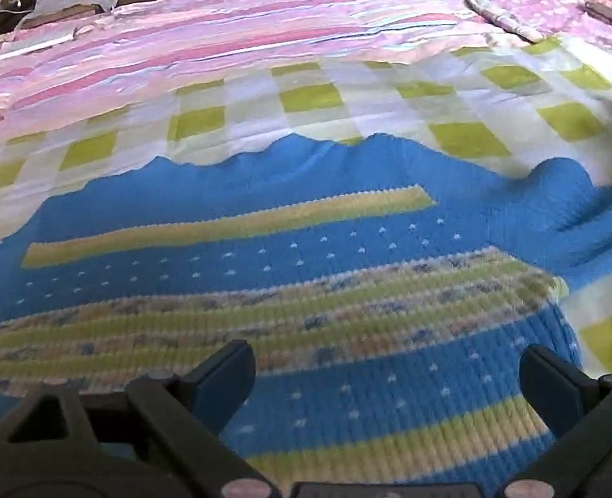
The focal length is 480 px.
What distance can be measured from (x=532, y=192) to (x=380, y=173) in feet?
0.34

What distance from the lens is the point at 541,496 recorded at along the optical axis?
0.05 m

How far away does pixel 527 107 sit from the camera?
0.41m

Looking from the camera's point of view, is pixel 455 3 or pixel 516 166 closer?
pixel 516 166

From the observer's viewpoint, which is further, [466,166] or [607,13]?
[607,13]

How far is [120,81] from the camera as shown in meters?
0.61

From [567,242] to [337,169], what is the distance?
0.541 ft

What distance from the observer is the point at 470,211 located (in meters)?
0.29

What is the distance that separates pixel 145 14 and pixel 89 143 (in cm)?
67.7

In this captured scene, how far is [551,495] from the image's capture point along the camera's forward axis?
2.11 inches

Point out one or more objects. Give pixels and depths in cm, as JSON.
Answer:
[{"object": "bed", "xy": [318, 46], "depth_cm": 61.0}, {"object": "sweater", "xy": [267, 280], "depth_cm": 27.1}]

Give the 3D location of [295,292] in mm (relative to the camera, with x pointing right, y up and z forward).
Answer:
(-6, -23, 263)

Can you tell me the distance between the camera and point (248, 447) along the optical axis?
0.20m

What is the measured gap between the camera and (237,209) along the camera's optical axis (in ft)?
1.05

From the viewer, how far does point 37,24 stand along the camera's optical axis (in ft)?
3.71

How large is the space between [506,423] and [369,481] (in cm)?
6.6

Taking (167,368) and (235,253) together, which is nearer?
(167,368)

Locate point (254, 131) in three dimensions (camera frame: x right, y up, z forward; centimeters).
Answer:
(-4.7, 10.2, 41.3)
